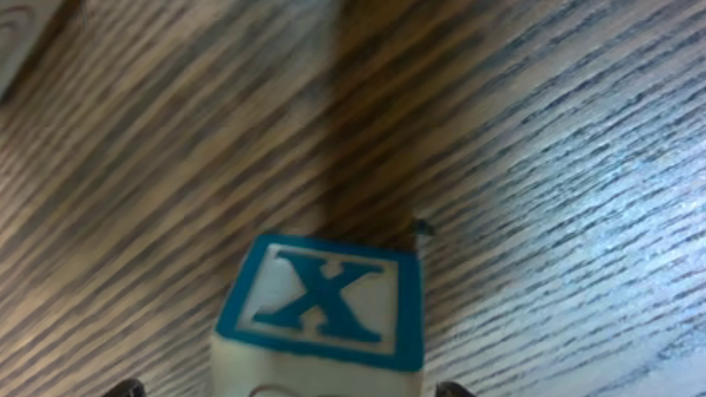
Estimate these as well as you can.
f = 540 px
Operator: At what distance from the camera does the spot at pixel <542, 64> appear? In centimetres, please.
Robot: Somewhere near 8.2 cm.
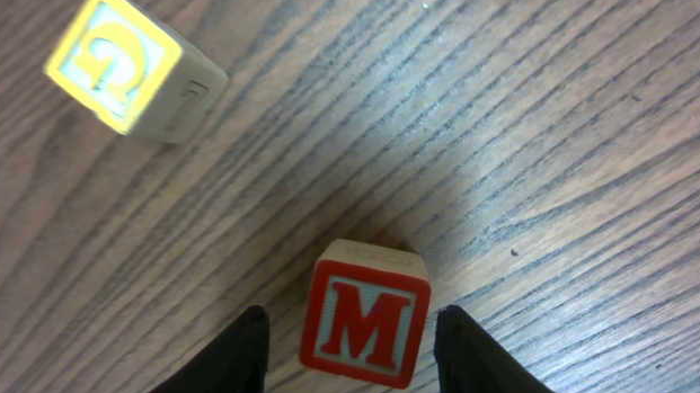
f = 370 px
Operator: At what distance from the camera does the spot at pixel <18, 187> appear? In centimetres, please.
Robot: Somewhere near 13.7 cm.
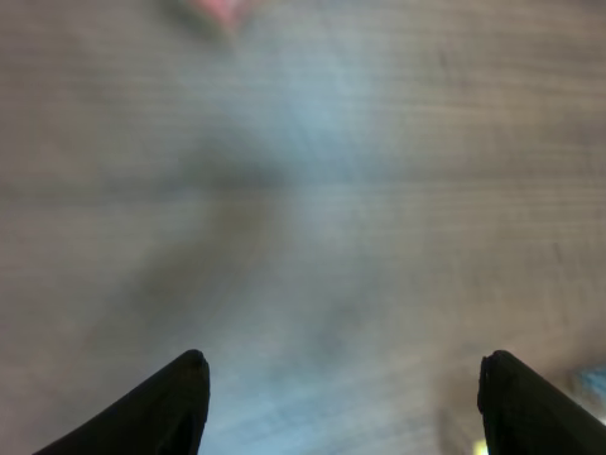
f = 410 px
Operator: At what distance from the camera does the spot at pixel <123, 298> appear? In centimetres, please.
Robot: Somewhere near 17.4 cm.
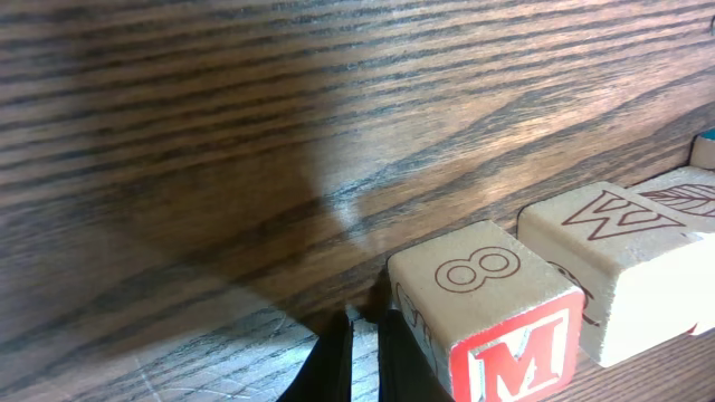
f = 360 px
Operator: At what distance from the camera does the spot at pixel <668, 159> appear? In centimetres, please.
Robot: Somewhere near 10.7 cm.
